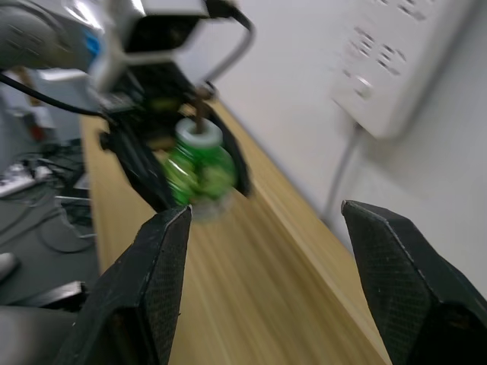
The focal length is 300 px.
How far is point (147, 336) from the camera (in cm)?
6.1
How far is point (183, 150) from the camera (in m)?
0.160
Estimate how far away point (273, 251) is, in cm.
36.1
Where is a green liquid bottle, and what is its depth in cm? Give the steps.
Pixel: (198, 166)
Edges: (182, 119), (215, 215)
Span in the image = √((215 - 182)² + (215 - 119)²) = 102 px
Actual span ≈ 5.7 cm
Depth = focal length × actual span / span in the image = 300 × 5.7 / 102 = 16.8 cm
